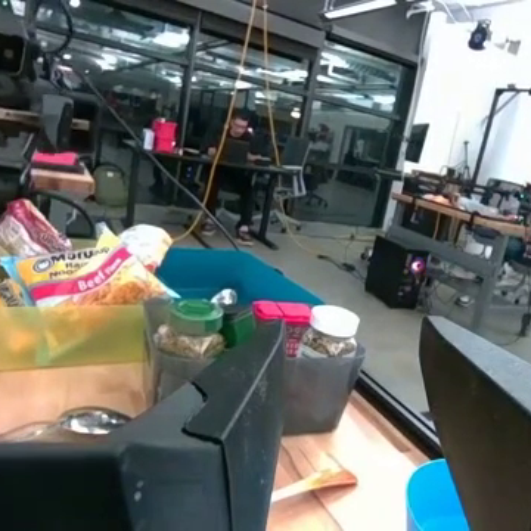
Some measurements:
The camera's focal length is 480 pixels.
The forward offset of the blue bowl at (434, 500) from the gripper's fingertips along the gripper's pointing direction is 167 mm.
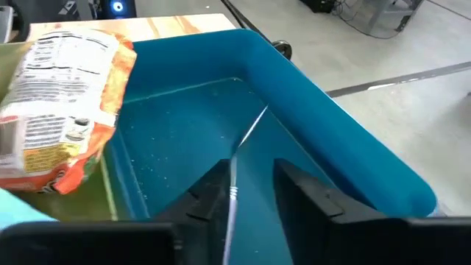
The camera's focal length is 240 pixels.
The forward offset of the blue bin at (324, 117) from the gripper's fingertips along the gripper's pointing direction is 124 mm.
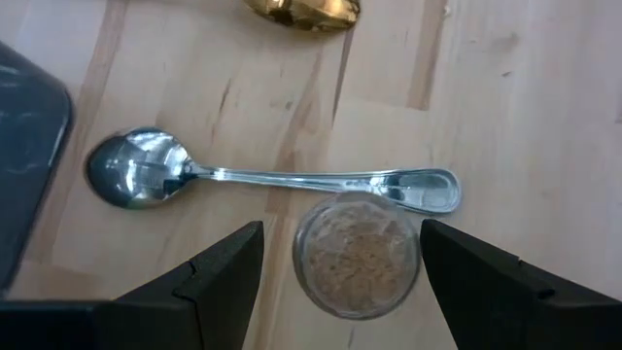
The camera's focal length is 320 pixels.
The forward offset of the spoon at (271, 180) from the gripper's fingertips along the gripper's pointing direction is 39 mm.
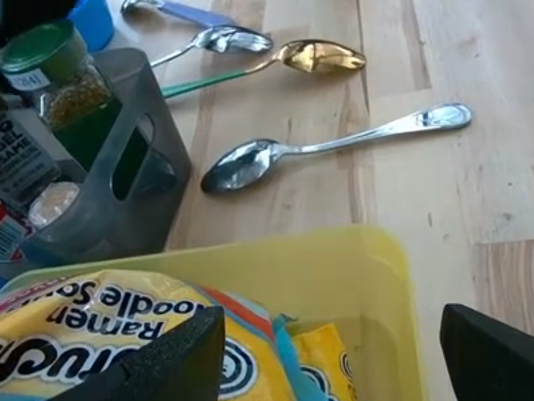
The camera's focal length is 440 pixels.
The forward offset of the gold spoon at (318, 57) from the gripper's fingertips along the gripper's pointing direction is 262 mm.
